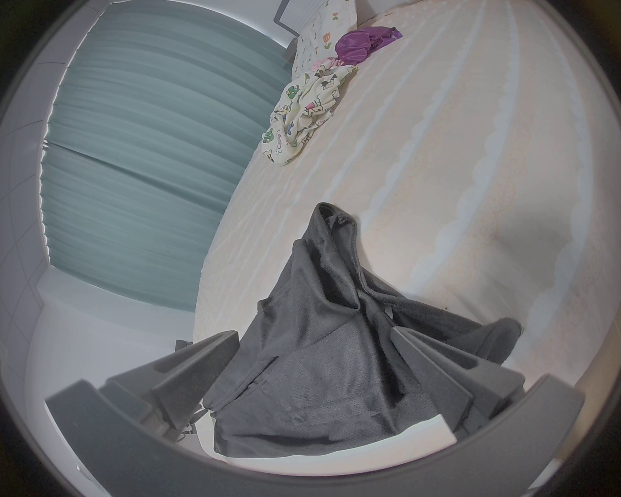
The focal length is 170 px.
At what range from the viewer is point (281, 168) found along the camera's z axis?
1.341 feet

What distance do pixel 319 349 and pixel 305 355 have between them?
2.1 cm

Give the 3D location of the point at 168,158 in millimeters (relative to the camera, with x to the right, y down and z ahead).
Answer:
(-1219, -785, 1063)

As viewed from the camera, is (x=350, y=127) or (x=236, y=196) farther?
(x=236, y=196)

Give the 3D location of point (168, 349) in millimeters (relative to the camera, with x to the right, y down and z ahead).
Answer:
(-1824, 1287, 1542)

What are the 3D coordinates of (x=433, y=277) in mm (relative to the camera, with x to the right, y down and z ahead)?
(84, 19, 96)

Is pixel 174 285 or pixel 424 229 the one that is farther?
pixel 174 285

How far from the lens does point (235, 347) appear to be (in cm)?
8.4

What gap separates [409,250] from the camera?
11.6 cm

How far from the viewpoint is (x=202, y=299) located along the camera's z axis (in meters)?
0.872

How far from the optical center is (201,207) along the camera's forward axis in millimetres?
1433

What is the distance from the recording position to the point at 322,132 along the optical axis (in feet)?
0.948

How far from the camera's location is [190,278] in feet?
5.921

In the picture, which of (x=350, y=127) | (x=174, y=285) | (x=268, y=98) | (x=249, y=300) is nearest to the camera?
(x=350, y=127)

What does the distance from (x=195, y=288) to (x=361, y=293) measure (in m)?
2.410

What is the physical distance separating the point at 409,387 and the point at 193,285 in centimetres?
242.5

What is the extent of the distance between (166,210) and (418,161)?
1.910 meters

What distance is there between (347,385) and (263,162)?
74.5 centimetres

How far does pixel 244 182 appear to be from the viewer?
0.882 meters

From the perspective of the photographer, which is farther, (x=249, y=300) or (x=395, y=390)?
(x=249, y=300)

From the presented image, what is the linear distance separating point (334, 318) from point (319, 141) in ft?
0.996

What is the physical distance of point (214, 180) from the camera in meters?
1.355

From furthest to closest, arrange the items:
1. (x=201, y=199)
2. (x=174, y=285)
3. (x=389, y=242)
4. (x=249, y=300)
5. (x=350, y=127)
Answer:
(x=174, y=285) → (x=201, y=199) → (x=249, y=300) → (x=350, y=127) → (x=389, y=242)
